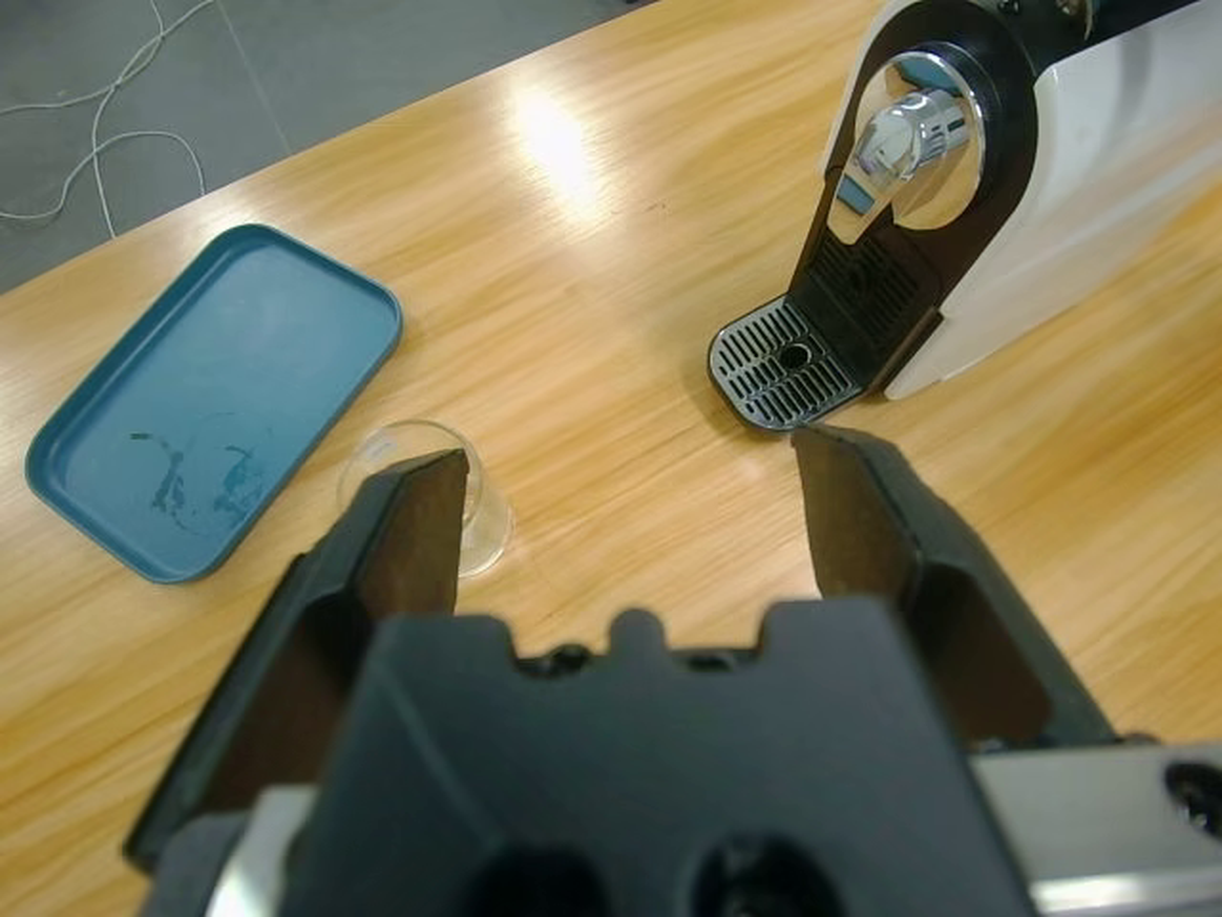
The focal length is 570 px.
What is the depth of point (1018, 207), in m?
0.209
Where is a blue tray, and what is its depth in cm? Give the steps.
Position in the image: (209, 432)
Edge pixels: (95, 541), (324, 256)
Span in pixels = sqrt((324 - 95)**2 + (541 - 256)**2) = 366 px
Actual span ~ 24.3 cm
Distance from the camera = focal length * actual span / span in pixels = 570 * 24.3 / 366 = 37.8 cm
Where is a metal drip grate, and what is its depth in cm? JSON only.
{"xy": [793, 363], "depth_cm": 36.0}
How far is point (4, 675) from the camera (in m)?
0.336
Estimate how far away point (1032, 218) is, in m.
0.213
